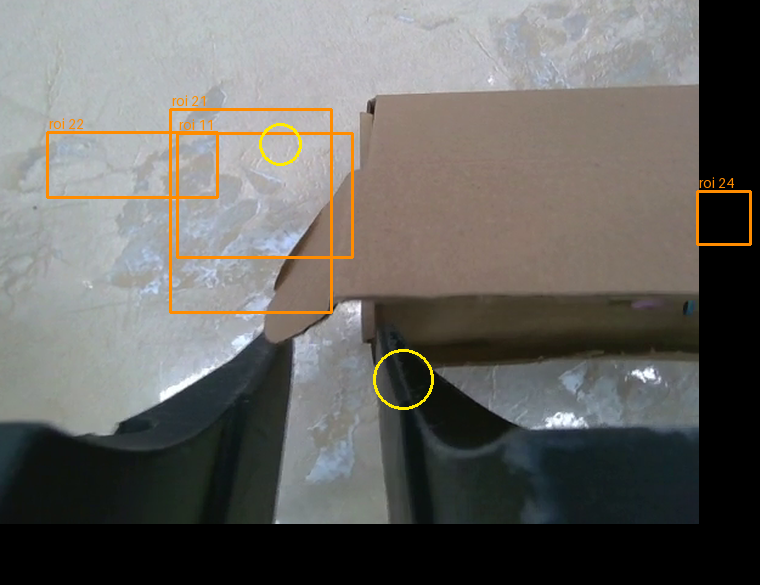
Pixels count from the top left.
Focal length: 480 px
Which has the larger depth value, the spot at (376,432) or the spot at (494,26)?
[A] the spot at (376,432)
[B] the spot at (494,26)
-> B
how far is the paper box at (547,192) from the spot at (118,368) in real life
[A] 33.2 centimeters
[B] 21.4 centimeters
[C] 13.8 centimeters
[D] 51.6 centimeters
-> B
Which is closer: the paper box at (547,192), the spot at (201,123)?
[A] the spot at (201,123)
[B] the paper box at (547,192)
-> B
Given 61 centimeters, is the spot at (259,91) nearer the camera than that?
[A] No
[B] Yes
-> B
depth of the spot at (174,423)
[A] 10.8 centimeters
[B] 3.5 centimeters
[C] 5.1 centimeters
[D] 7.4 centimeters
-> D
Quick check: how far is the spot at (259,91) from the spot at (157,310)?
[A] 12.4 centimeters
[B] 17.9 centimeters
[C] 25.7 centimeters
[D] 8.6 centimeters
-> A
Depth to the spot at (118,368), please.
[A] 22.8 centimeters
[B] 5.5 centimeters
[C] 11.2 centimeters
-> A
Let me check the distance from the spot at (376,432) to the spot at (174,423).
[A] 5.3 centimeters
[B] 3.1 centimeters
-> B
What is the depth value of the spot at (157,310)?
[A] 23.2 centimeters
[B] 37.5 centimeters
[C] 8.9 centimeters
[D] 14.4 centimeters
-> A
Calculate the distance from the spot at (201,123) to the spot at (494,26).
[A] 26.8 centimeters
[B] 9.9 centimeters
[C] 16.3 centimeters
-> C
